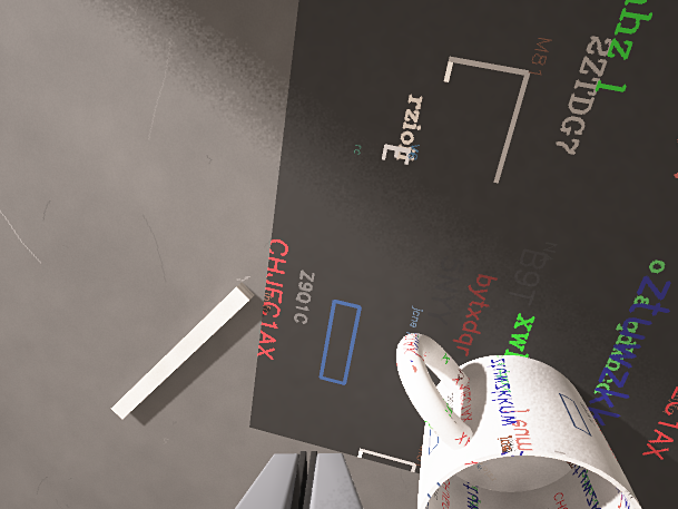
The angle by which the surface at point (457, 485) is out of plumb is 3°.
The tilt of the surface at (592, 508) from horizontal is 88°.
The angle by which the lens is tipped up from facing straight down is 21°.
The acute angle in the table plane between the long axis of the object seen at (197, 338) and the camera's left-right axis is 45°.
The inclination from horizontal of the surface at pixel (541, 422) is 89°.
